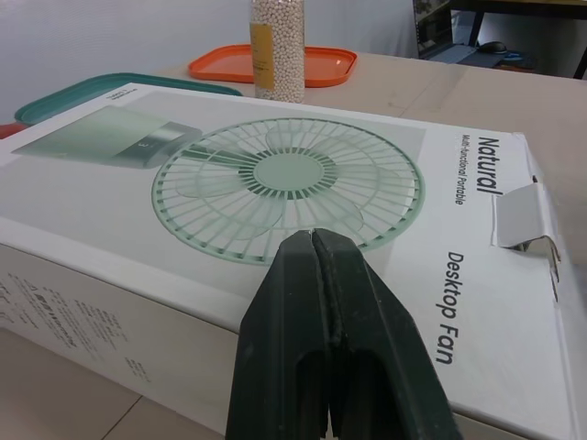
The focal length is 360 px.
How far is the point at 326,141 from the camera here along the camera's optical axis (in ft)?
0.565

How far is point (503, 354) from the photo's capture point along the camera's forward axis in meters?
0.090

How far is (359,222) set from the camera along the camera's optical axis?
129 mm

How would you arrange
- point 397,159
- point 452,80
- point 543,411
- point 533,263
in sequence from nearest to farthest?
point 543,411 → point 533,263 → point 397,159 → point 452,80

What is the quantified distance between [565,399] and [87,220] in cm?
15.1

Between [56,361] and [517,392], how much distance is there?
0.199 meters

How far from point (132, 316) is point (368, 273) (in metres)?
0.082

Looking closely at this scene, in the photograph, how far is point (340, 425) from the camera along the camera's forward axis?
67 mm

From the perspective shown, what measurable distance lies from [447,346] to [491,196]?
7.8cm

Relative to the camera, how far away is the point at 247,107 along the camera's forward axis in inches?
8.02

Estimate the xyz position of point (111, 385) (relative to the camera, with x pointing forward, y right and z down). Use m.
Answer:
(0.171, -0.087, 0.078)

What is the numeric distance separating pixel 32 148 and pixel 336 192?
152 mm

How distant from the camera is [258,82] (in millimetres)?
422

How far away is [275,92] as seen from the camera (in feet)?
1.378

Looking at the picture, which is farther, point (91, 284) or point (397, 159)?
point (397, 159)

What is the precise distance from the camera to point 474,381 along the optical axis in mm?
84

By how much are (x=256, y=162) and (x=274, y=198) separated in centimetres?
2.8

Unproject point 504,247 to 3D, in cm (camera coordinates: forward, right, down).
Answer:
(11.9, 7.1, 0.8)

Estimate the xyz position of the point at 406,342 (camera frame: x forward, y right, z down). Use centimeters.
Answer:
(6.1, 1.9, 2.1)

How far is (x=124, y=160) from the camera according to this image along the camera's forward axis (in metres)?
0.164

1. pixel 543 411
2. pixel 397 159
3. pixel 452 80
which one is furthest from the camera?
pixel 452 80

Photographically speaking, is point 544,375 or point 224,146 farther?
point 224,146

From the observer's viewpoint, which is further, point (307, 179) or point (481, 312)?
point (307, 179)
